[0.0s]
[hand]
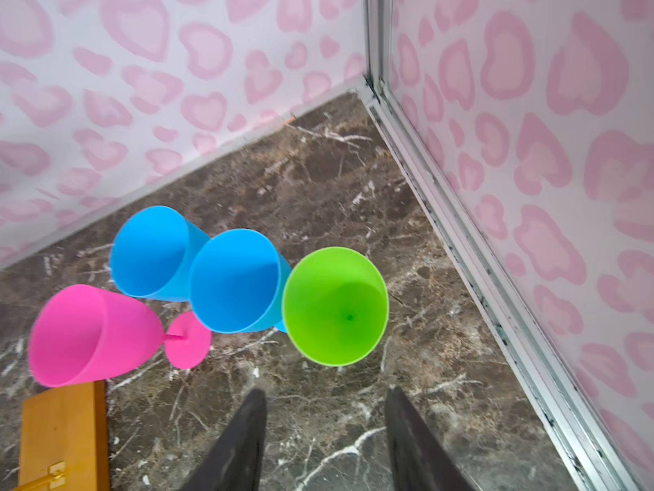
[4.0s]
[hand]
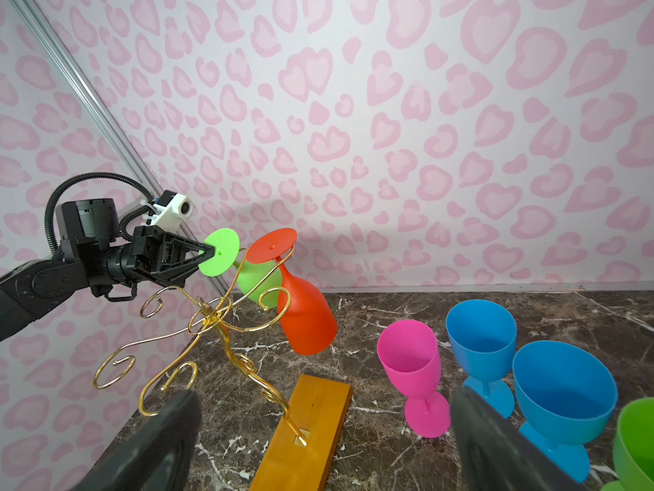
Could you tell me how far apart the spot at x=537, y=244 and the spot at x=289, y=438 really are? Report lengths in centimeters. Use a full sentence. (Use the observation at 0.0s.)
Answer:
A straight line from the spot at x=537, y=244 to the spot at x=289, y=438 would be 36.4 centimeters long.
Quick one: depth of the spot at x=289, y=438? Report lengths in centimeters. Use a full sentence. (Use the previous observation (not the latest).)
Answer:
From where the picture was taken, the spot at x=289, y=438 is about 33.6 centimeters away.
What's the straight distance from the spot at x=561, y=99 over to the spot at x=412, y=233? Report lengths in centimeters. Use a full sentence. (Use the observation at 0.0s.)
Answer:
The distance of the spot at x=561, y=99 from the spot at x=412, y=233 is about 19.6 centimeters.
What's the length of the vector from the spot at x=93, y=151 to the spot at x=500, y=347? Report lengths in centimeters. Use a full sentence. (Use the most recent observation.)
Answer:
Between the spot at x=93, y=151 and the spot at x=500, y=347, the distance is 102.0 centimeters.
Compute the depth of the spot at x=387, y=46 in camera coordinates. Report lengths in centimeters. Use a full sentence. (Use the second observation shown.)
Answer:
The distance from the camera to the spot at x=387, y=46 is 45.9 centimeters.
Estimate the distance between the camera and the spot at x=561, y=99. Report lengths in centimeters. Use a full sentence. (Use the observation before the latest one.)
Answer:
Along the camera's viewing axis, the spot at x=561, y=99 is 22.8 centimeters out.
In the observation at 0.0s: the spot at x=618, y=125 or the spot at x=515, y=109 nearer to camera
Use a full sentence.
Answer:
Between the spot at x=515, y=109 and the spot at x=618, y=125, the nearer to the camera turns out to be the spot at x=618, y=125.
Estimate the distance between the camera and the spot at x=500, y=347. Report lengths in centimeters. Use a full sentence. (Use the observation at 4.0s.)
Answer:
Seen from the camera, the spot at x=500, y=347 lies at a depth of 39.3 centimeters.
